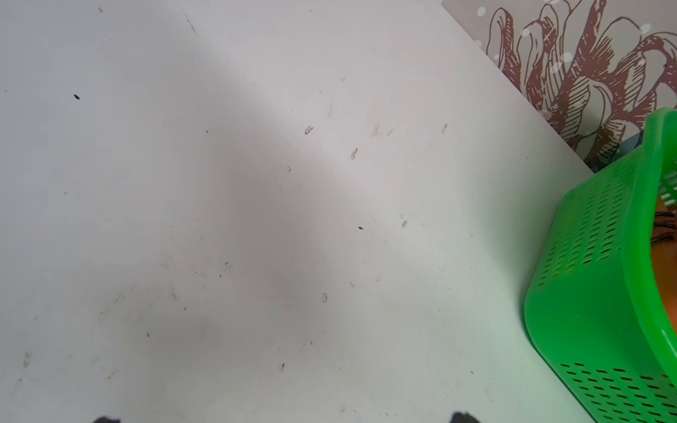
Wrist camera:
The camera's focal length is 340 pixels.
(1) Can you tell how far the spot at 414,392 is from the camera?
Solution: approximately 0.224 metres
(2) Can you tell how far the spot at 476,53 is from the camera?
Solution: approximately 0.428 metres
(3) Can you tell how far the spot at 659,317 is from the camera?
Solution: approximately 0.207 metres
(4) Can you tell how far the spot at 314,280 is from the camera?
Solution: approximately 0.214 metres
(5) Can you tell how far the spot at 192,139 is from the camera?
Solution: approximately 0.203 metres
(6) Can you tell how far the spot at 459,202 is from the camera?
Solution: approximately 0.318 metres
